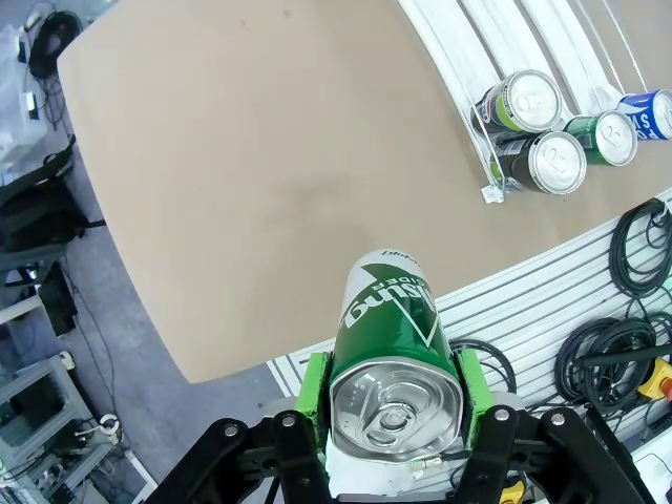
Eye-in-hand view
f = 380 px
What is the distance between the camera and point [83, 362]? 66.7 inches.
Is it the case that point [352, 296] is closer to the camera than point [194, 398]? Yep.
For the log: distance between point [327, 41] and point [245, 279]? 12.7 inches.
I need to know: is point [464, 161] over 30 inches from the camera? Nope.
